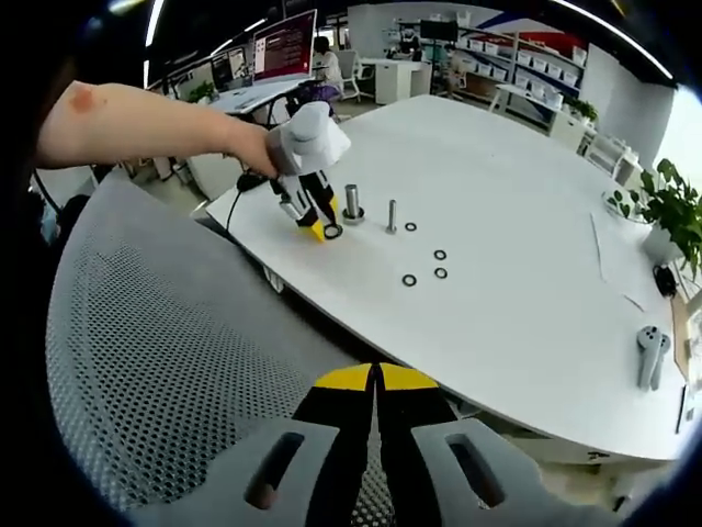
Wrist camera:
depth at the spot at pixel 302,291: 31 cm
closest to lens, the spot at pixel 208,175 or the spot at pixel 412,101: the spot at pixel 412,101
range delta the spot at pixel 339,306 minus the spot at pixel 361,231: -8 cm
